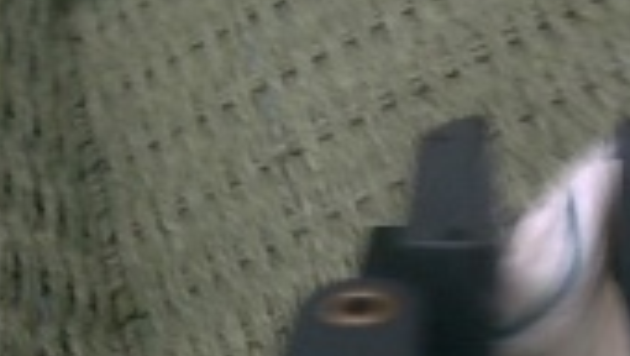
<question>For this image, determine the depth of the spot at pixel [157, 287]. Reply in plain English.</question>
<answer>In camera coordinates, the spot at pixel [157, 287] has a depth of 9.9 in.</answer>
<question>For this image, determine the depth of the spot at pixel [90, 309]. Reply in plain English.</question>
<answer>In camera coordinates, the spot at pixel [90, 309] has a depth of 9.3 in.</answer>
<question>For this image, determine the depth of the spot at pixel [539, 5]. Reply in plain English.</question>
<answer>In camera coordinates, the spot at pixel [539, 5] has a depth of 9.4 in.</answer>
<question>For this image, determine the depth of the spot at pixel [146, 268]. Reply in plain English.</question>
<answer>In camera coordinates, the spot at pixel [146, 268] has a depth of 10.1 in.</answer>
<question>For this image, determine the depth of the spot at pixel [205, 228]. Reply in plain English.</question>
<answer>In camera coordinates, the spot at pixel [205, 228] has a depth of 10.0 in.</answer>
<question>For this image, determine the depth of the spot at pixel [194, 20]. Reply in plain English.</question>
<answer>In camera coordinates, the spot at pixel [194, 20] has a depth of 11.3 in.</answer>
